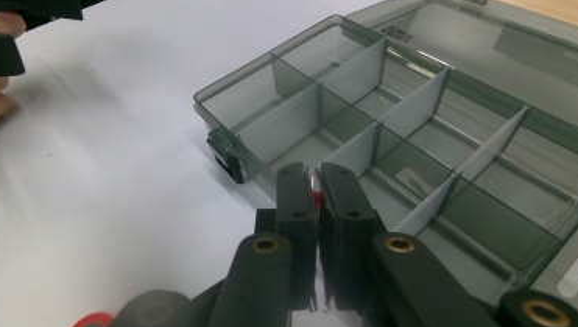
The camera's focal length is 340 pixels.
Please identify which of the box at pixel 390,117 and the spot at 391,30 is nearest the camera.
The box at pixel 390,117 is nearer.
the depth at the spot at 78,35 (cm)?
It's 36.6 centimeters away.
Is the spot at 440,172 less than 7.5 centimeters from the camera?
no
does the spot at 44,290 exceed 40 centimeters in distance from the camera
no
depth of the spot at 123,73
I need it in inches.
It's about 12.3 inches away.
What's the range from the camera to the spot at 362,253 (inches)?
2.9 inches, roughly.
